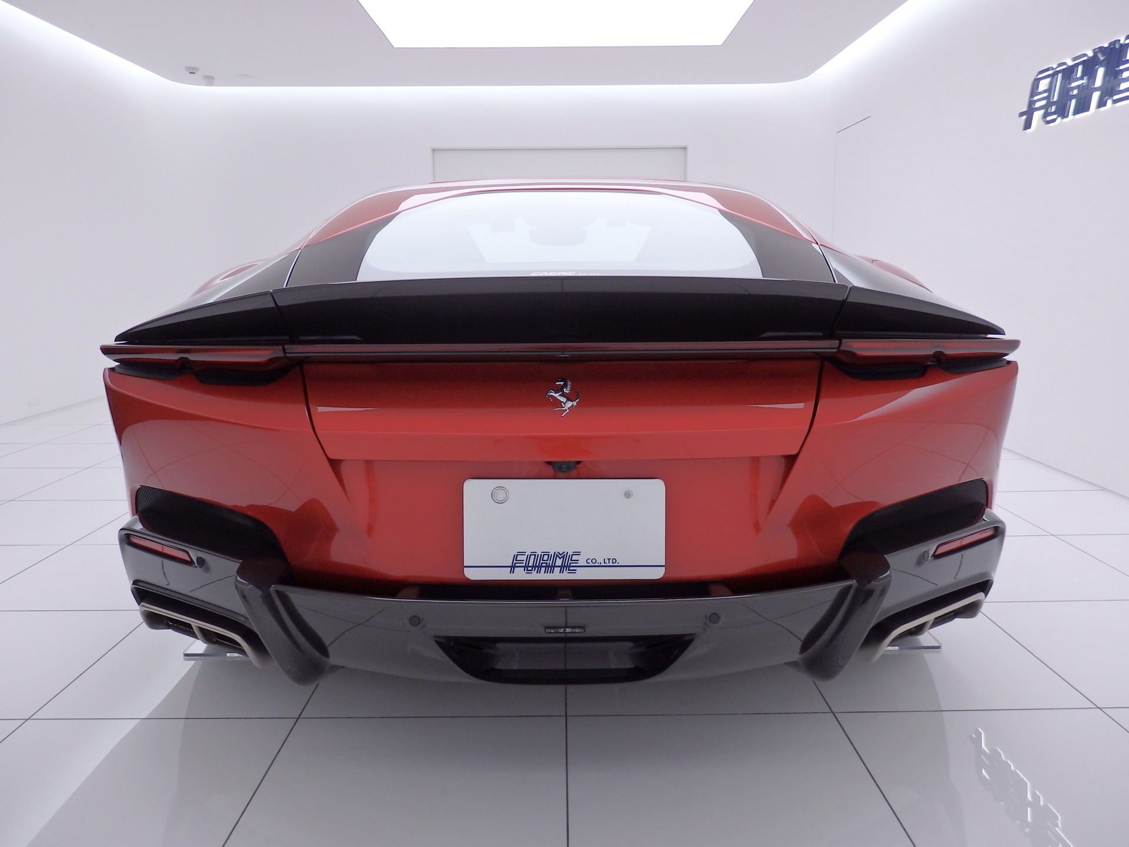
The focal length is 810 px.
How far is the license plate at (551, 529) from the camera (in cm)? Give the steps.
Endpoints: (463, 528), (664, 528)
Physical size ≈ 33.0 cm
Size in pixels = 664 − 463 = 201 px
Depth = focal length × physical size ÷ size in pixels = 810 × 33.0 ÷ 201 = 133.0 cm
